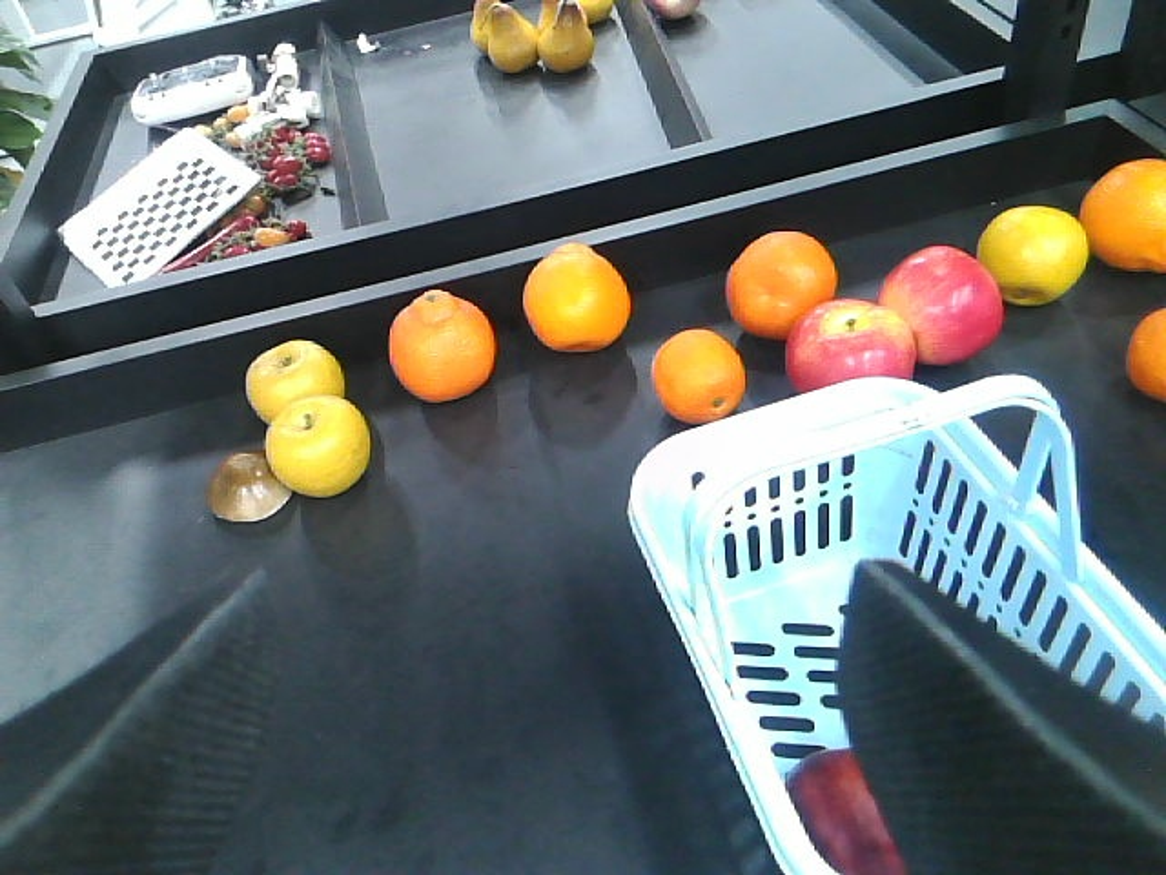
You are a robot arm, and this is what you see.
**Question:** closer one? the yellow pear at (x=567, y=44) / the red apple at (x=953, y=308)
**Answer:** the red apple

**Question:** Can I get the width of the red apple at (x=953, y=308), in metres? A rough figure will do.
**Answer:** 0.07 m

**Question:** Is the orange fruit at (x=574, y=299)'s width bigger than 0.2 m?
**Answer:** no

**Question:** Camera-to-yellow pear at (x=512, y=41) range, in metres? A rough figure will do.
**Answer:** 1.21 m

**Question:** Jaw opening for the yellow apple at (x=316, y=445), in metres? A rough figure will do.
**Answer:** 0.08 m

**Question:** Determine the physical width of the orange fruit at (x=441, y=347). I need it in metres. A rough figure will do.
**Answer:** 0.09 m

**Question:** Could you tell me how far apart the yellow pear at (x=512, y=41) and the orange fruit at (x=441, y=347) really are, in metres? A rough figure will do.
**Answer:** 0.64 m

